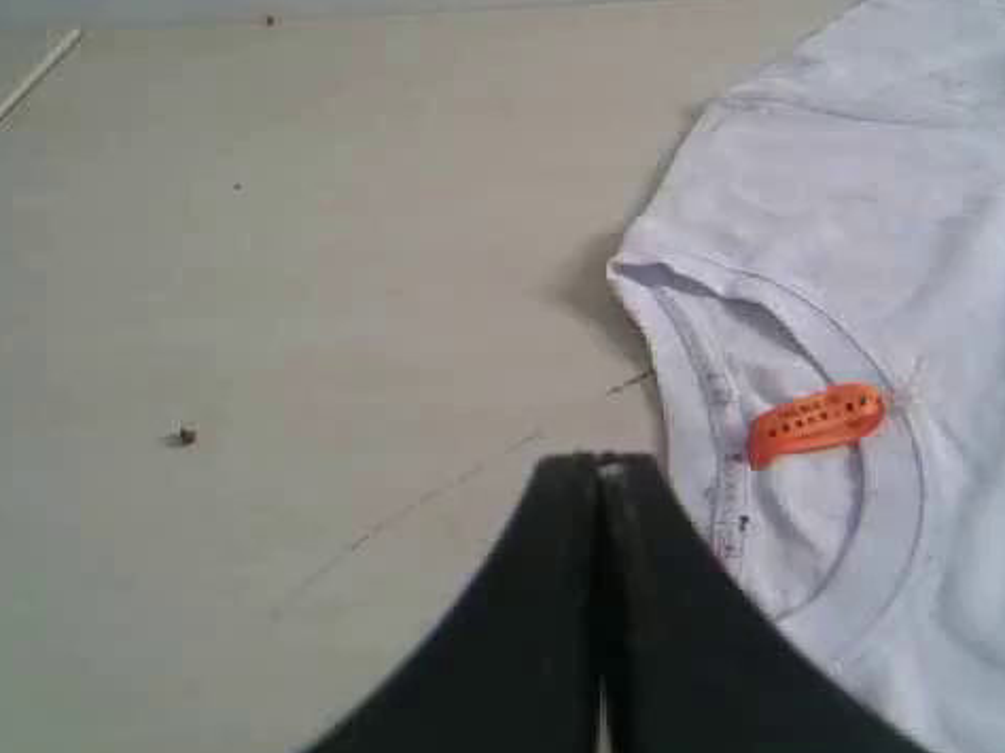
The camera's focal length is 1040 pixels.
[request] Ignore everything else; how wide is the orange neck tag at 819,423? I need it in cm.
[reply] 1.9 centimetres
[request] How long is the orange neck tag at 819,423, as best you can tell? I need it in cm.
[reply] 5.2 centimetres
[request] How far does the collar at 707,406 sit from the orange neck tag at 819,423? I need it in cm.
[reply] 4.2 centimetres
